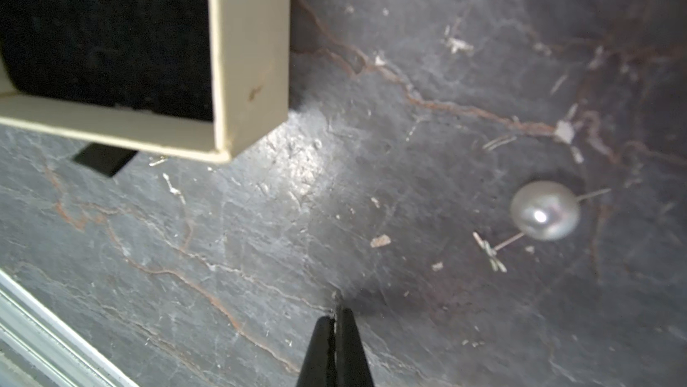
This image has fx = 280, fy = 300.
Determine the lateral and vertical displacement of the end effector required to align it with the open drawer at (249, 46) in the gripper frame. In mm, please. left 16 mm, up 85 mm
How far do I shift left or right to line up with the white pearl stud earring at (545, 210)? In mm, please. right 50 mm
